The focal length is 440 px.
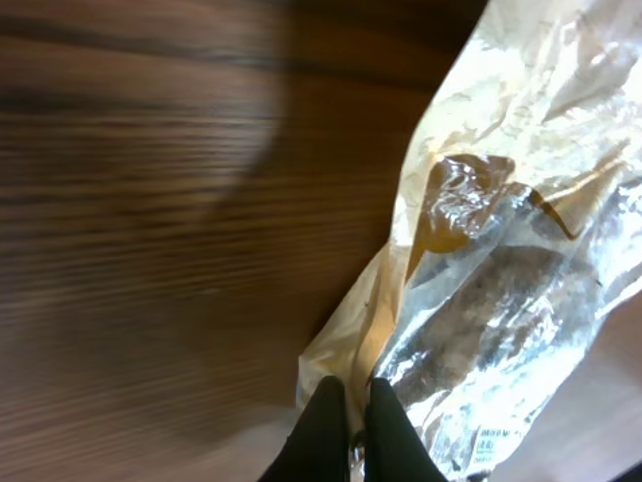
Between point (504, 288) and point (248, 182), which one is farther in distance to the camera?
point (504, 288)

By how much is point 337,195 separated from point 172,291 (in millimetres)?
40

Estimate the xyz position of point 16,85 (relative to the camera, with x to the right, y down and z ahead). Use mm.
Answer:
(-43, -22, 65)

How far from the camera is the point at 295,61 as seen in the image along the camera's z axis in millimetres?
78

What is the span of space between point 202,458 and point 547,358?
4.72 inches

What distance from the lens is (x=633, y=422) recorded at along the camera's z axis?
0.334m

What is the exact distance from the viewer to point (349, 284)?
11.3 centimetres

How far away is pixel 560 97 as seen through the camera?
110 mm

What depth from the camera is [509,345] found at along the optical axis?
0.139 metres

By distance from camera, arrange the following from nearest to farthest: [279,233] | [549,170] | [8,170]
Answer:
1. [8,170]
2. [279,233]
3. [549,170]

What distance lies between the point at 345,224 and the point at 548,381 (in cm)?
11.5

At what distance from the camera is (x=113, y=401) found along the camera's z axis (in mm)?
101

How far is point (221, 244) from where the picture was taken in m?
0.092

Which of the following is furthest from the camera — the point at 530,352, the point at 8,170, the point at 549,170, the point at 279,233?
the point at 530,352

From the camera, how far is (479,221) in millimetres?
113

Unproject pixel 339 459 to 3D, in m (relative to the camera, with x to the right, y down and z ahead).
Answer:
(0.003, 0.031, 0.062)

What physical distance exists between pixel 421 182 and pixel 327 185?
0.076 ft

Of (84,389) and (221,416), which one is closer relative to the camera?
(84,389)

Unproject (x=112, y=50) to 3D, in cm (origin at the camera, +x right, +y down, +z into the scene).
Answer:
(-3.1, -2.8, 6.7)

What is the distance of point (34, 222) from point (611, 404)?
0.336m

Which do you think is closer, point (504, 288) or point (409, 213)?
point (409, 213)

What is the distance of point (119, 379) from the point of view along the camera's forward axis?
0.099m
